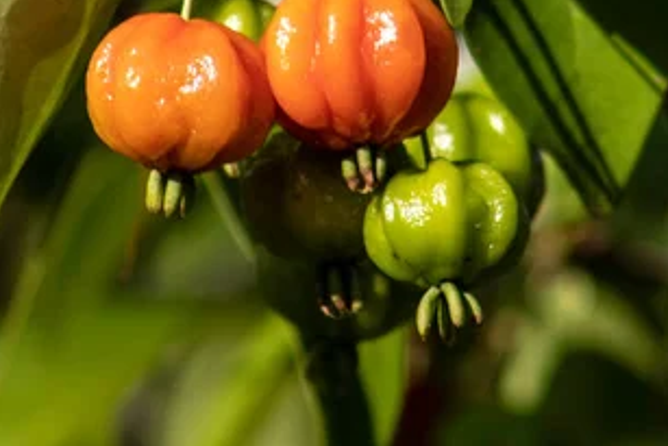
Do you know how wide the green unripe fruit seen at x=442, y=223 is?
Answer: 1.7 cm
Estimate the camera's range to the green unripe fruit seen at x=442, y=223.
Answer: 30.0 cm
